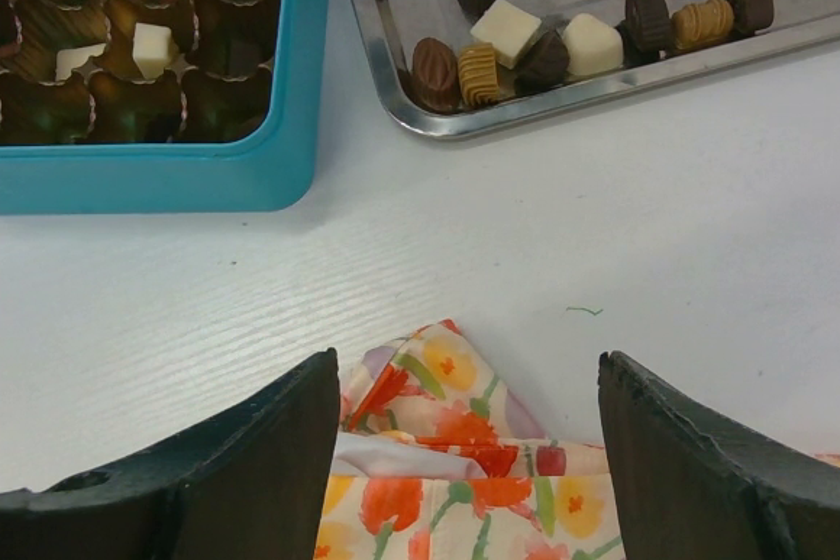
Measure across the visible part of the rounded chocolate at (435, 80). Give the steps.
Real size ~ 3.9 cm
Edge pixels: (431, 37), (438, 111)
Size in the image = sqrt((438 - 431)**2 + (111 - 37)**2) = 74 px
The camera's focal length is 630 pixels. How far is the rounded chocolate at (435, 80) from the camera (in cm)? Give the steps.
Distance = focal length * real size / size in the image = 630 * 3.9 / 74 = 33.2 cm
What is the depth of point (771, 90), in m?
0.330
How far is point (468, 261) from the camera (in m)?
0.304
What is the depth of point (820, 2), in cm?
34.2
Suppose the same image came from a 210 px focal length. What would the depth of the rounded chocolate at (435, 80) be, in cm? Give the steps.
Distance = focal length * real size / size in the image = 210 * 3.9 / 74 = 11.1 cm
